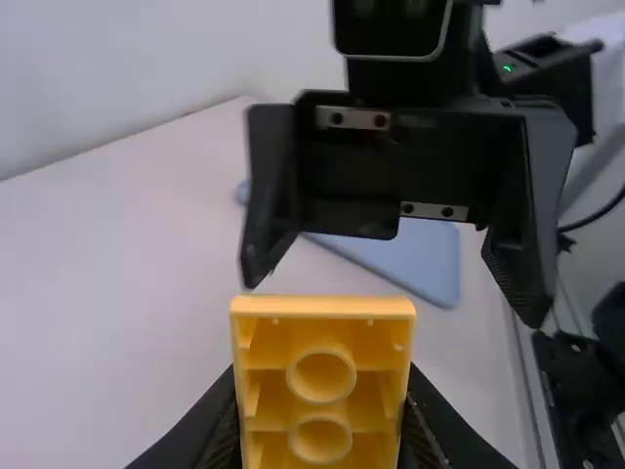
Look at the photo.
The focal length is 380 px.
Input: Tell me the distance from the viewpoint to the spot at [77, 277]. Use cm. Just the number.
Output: 37.9
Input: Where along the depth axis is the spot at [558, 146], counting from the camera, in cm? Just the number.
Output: 13.6
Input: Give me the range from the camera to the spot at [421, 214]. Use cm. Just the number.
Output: 19.0
